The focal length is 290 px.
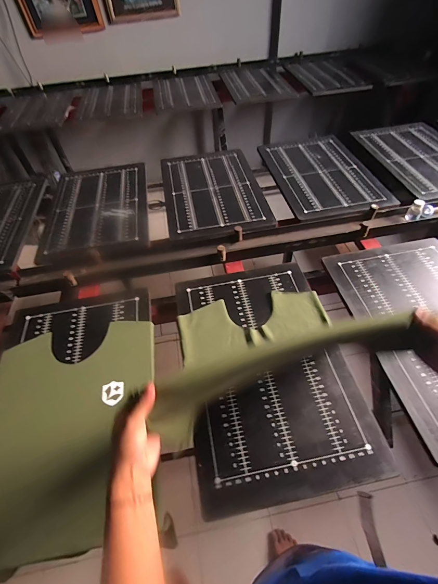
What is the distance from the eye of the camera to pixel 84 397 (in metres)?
0.919

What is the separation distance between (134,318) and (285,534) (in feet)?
3.307

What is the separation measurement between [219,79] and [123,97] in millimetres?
624

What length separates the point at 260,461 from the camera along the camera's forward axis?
23.42 inches

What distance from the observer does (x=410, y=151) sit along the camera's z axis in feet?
4.094

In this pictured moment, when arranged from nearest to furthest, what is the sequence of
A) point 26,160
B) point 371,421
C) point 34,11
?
1. point 371,421
2. point 34,11
3. point 26,160

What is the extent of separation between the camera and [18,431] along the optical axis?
771mm

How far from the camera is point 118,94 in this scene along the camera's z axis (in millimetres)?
1753

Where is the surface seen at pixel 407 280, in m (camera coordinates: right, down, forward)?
(0.546, -0.032, 0.845)

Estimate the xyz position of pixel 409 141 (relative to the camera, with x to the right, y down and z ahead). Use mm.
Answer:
(861, -682, 1316)

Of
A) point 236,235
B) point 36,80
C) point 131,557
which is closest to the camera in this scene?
point 131,557

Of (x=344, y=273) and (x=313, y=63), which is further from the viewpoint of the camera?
(x=313, y=63)

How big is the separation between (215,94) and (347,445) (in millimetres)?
1877

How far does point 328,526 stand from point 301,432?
786mm

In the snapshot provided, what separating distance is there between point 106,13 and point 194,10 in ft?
1.699

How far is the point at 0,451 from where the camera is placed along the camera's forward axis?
72.3 centimetres

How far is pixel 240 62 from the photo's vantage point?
1931mm

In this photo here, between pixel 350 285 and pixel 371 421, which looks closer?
pixel 371 421

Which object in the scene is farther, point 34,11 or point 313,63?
point 313,63

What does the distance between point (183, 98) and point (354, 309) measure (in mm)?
1583

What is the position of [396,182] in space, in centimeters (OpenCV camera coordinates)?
(68.5, -42.3, 112.4)

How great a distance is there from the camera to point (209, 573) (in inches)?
40.77

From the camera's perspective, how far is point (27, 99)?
1859 mm
